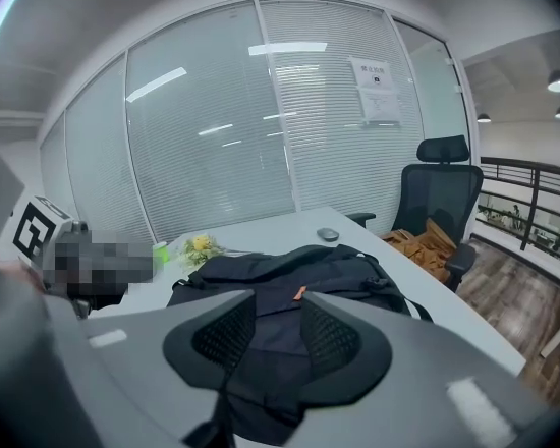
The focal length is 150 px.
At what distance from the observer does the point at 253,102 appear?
744 mm

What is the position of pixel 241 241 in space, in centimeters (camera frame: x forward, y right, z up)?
(66.4, -16.8, -7.9)

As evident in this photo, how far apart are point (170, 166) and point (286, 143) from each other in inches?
29.76

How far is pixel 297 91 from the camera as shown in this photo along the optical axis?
731 millimetres

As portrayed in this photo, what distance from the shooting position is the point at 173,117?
73.3 cm

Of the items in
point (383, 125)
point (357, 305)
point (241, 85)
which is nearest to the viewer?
point (357, 305)

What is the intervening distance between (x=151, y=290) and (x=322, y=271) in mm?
549

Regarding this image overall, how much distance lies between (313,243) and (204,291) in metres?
0.369

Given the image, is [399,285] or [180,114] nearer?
[399,285]

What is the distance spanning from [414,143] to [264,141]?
110.3 cm

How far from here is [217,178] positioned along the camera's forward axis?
0.879 metres

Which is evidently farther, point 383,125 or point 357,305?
point 383,125

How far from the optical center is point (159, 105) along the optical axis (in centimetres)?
69.2

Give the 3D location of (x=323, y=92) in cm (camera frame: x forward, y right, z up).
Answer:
(73.5, 26.4, 79.7)

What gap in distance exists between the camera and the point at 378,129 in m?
0.814

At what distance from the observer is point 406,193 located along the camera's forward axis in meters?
0.830

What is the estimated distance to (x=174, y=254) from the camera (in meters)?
0.671

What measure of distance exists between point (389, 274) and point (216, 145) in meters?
1.003

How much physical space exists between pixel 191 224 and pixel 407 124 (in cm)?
169.4

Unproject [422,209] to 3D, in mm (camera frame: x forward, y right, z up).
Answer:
(727, 852, 80)

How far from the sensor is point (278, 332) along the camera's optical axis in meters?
0.205

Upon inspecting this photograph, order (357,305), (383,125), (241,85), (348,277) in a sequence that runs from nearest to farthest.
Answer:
(357,305)
(348,277)
(241,85)
(383,125)

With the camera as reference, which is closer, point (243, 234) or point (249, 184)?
point (243, 234)
